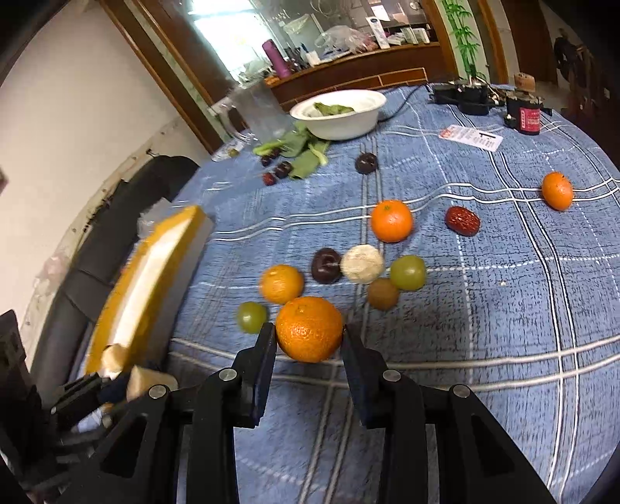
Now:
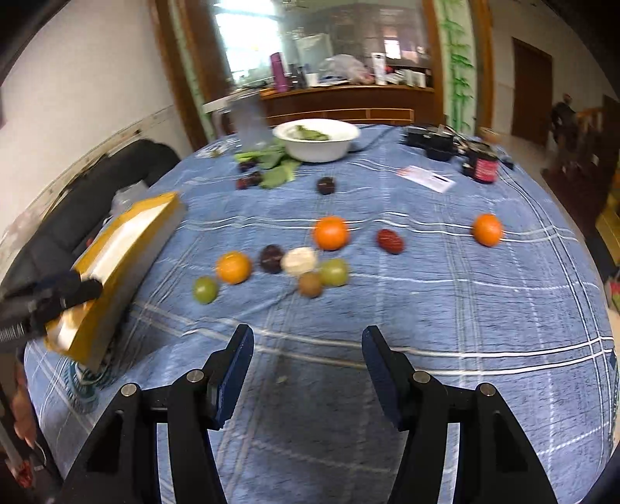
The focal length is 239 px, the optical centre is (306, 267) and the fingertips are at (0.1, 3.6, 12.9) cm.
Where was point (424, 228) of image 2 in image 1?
[492, 198]
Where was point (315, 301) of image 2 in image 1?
[391, 313]
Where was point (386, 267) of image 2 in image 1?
[465, 254]
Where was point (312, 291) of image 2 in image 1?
[386, 301]
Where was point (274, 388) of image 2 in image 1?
[357, 431]
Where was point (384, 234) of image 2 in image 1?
[453, 212]
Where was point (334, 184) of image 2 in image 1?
[376, 160]
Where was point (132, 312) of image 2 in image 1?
[173, 351]
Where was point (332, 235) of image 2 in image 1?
[395, 223]
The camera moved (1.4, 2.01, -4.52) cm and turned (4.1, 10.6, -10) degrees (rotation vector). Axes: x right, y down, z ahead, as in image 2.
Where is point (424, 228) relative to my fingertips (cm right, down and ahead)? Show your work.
Same point in image 1: (492, 198)
Lens distortion: too large to triangulate
Estimated depth ≈ 23.8 cm
Right of the camera ≈ 13.1 cm
Down from the camera ≈ -4.3 cm
From the fingertips = (right, down, depth) - fingertips = (13.1, -4.3, 23.8) - (0.1, 3.6, 12.9) = (13.0, -7.9, 10.9) cm
Between the fingers? no
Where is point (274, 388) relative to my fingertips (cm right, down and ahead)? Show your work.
Same point in image 1: (357, 431)
Lens distortion: too large to triangulate
Estimated depth ≈ 15.3 cm
Right of the camera ≈ -2.3 cm
Down from the camera ≈ 8.6 cm
From the fingertips = (right, down, depth) - fingertips = (-2.3, 8.6, 15.3) - (0.1, 3.6, 12.9) = (-2.4, 5.0, 2.4) cm
Between the fingers? no
